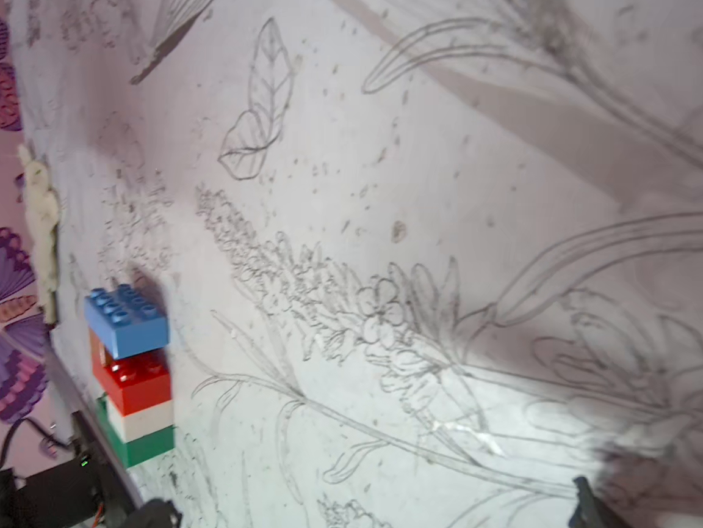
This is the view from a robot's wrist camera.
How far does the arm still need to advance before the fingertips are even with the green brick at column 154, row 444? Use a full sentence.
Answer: Only counting the approach direction, the green brick at column 154, row 444 is forward of the fingertip plane by 5.9 in.
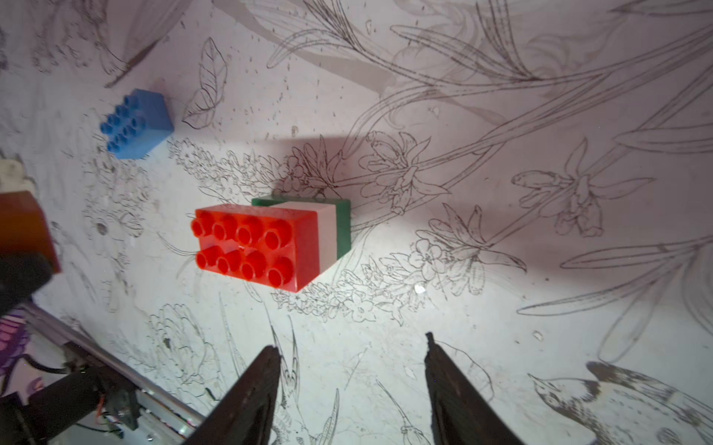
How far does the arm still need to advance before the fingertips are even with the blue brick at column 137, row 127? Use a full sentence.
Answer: Only counting the approach direction, the blue brick at column 137, row 127 is forward of the fingertip plane by 5.5 in.
